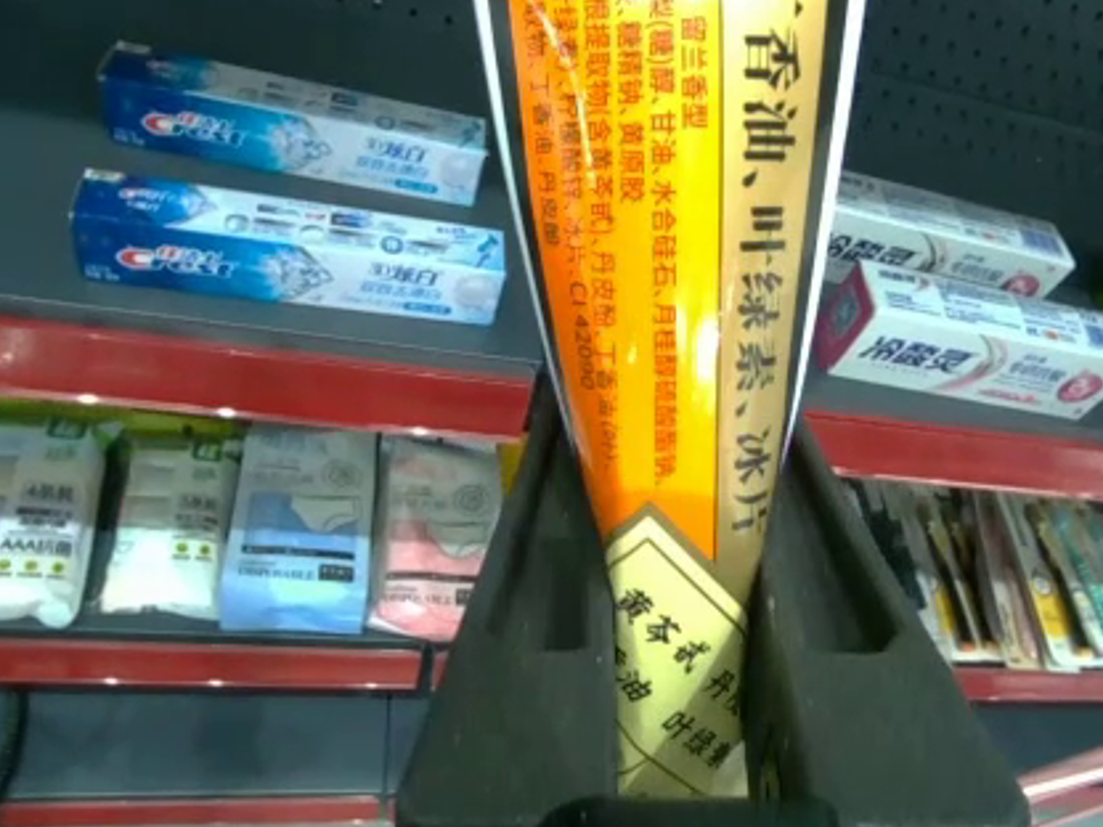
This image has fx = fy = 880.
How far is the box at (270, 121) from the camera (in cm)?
45.1
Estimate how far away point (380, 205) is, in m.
0.49
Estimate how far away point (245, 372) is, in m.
0.42
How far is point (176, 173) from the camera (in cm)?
46.9
